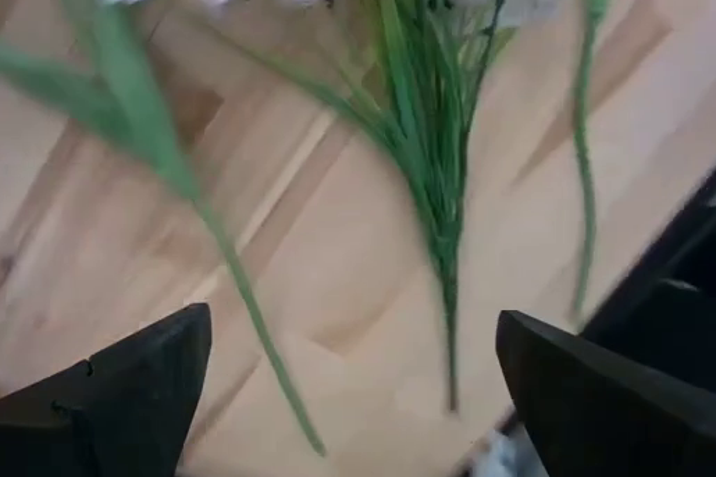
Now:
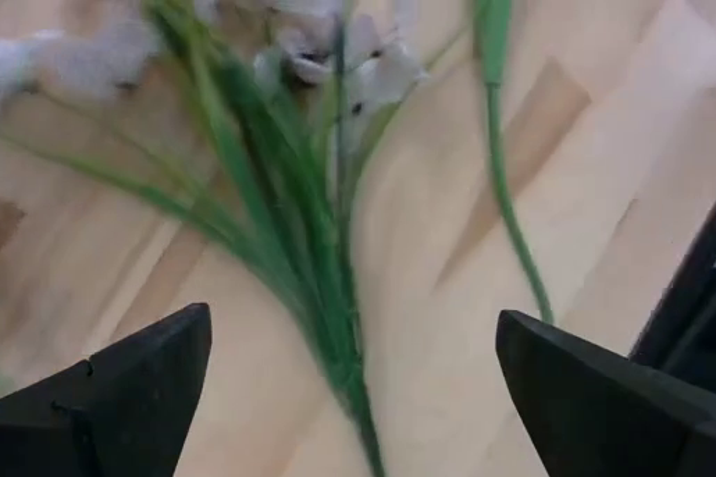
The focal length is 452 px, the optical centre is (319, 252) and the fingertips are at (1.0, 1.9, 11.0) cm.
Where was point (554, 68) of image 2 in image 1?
[646, 0]
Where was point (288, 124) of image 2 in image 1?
[444, 41]
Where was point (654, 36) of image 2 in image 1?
out of view
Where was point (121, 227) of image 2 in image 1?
[293, 113]
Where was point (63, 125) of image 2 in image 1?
[263, 27]
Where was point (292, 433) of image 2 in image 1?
[395, 286]
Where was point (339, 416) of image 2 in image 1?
[431, 276]
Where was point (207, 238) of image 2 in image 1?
[356, 126]
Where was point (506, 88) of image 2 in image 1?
[605, 16]
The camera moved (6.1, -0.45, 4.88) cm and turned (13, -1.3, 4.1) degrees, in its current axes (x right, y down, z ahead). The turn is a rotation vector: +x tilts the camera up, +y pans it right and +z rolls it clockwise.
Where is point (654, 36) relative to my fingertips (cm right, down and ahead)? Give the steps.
In image 1: out of view, so can't triangulate
Depth by eye ≈ 21.9 cm
Right of the camera ≈ 16.4 cm
Down from the camera ≈ -10.6 cm
From the fingertips = (right, down, depth) − fingertips = (16.4, -10.6, 21.9) − (1.0, 1.9, 11.0) = (15.4, -12.5, 10.9) cm
Between the fingers? no
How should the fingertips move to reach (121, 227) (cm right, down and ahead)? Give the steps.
In image 1: (293, 113)
Lens distortion: small
Corrected for the turn = (293, 113) rotated by (-13, 1.3, -4.1) degrees = (298, 221)
Shift in x = 298 − 121 = 177 px
Pixels from centre = 298 − 319 = -21 px
Depth = (focal length × move right − pixels from centre × move ahead) ÷ shift = (452 × 6.1 − (-21) × 4.88) ÷ 177 = (2757.2 − (-102.48)) ÷ 177 = 2859.68 ÷ 177 = 16.2 cm
Right of the camera = (x − centre x) × depth ÷ focal length = (121 − 319) × 16.2 ÷ 452 = -7.1 cm
Down from the camera = (y − centre y) × depth ÷ focal length = (227 − 252) × 16.2 ÷ 452 = -0.9 cm
From the fingertips = (right, down, depth) − fingertips = (-7.1, -0.9, 16.2) − (1.0, 1.9, 11.0) = (-8.1, -2.8, 5.2) cm
Between the fingers? no
